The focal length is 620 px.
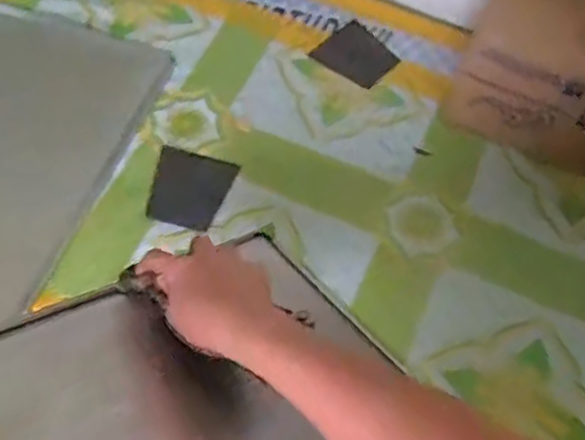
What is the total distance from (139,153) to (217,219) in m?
0.134

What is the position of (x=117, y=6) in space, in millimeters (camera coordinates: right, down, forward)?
(-243, -296, 860)

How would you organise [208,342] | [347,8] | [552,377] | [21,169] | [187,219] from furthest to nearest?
[347,8] > [21,169] > [187,219] > [552,377] > [208,342]

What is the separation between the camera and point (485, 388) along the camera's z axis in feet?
2.039

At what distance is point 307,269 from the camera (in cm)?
69.0

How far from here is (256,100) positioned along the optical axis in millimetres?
822

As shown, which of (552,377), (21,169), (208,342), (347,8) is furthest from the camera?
(347,8)

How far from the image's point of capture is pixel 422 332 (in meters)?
0.643

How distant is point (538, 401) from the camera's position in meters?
0.617

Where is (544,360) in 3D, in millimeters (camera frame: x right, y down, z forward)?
(256, 142, 631)

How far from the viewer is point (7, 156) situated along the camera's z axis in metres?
0.792

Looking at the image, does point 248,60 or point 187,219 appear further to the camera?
point 248,60

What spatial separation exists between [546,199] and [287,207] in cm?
30.7

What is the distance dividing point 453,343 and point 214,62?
1.591 ft

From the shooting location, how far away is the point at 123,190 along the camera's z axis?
0.716 metres

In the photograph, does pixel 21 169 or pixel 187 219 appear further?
pixel 21 169

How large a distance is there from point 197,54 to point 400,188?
33.6cm

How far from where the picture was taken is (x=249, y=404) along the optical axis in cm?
54.7

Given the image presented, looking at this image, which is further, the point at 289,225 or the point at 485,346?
the point at 289,225

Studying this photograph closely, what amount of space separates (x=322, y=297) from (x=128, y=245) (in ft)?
0.714

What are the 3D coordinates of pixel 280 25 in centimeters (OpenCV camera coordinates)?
(-1.7, -27.2, 86.8)

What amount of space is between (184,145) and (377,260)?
0.877 ft

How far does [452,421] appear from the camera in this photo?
36.1 cm
